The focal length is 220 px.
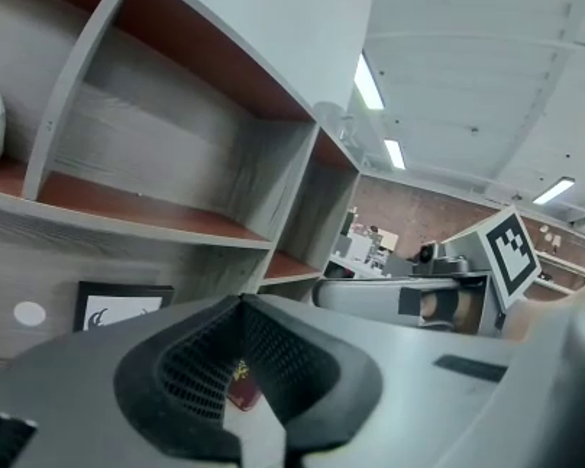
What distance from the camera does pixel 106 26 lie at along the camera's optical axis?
0.091 m

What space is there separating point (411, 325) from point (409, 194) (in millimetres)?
6357

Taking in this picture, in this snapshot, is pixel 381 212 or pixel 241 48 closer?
pixel 241 48

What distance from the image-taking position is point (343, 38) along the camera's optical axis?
525 mm

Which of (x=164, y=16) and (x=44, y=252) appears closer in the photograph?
(x=164, y=16)

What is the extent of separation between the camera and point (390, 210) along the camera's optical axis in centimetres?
587.6

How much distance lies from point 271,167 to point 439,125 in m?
3.814

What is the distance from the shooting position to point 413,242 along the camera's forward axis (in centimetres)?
560.9

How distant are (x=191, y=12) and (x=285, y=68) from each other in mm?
320

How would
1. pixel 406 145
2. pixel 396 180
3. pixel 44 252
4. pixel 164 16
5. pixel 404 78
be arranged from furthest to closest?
pixel 396 180
pixel 406 145
pixel 404 78
pixel 44 252
pixel 164 16

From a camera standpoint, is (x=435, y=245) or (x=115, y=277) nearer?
(x=435, y=245)

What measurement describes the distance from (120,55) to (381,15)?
7.765 ft

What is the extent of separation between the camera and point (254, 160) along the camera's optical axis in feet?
1.254

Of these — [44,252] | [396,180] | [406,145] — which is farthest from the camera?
[396,180]

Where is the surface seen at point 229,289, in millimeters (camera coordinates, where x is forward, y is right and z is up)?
(382, -108, -101)

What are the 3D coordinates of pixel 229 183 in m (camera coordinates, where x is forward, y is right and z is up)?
(0.389, -0.117, 0.093)

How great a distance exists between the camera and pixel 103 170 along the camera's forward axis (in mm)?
205

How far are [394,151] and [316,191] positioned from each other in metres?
4.102

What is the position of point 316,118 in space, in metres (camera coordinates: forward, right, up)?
(0.312, 0.043, 0.177)

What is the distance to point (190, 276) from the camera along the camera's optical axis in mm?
405

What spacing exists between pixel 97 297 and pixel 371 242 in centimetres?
284.3

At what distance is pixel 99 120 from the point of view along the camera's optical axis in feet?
0.573

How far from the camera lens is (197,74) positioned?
0.789 ft
